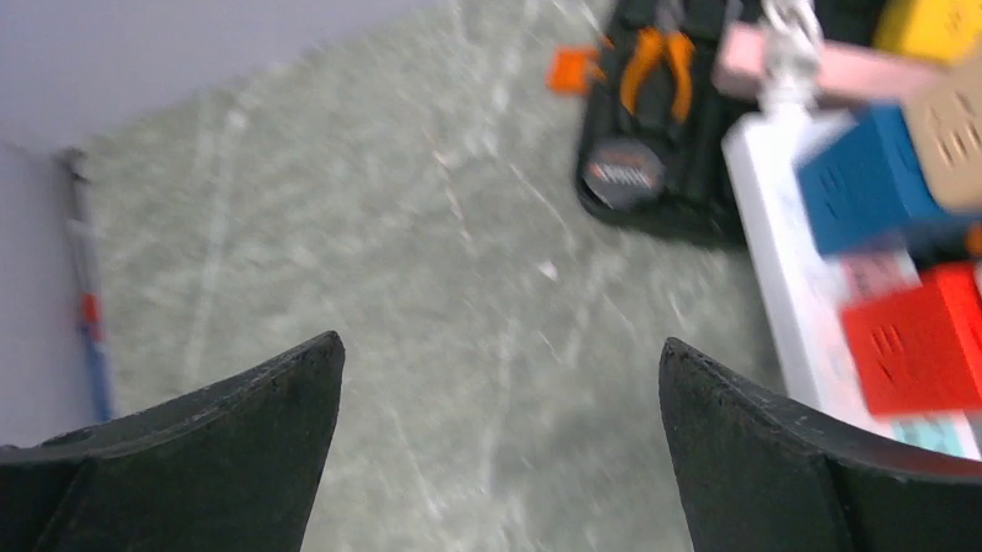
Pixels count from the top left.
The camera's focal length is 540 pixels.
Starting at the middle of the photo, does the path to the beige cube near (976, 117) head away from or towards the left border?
away from
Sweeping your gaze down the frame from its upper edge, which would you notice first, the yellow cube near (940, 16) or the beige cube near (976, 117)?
the yellow cube
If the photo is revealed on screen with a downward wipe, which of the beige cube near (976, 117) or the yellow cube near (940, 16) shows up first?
the yellow cube
